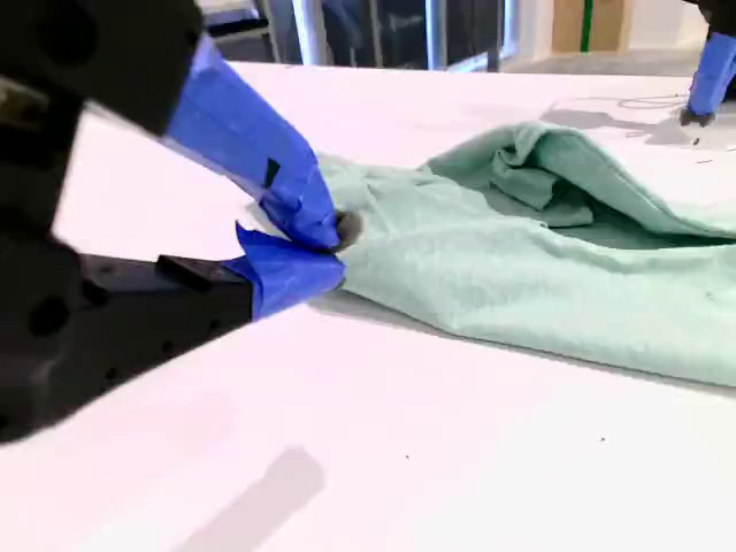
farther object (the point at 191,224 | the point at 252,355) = the point at 191,224
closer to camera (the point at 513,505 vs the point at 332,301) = the point at 513,505
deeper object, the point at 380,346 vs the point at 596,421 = the point at 380,346
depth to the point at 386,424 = 0.153 meters
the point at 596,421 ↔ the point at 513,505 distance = 0.040 meters
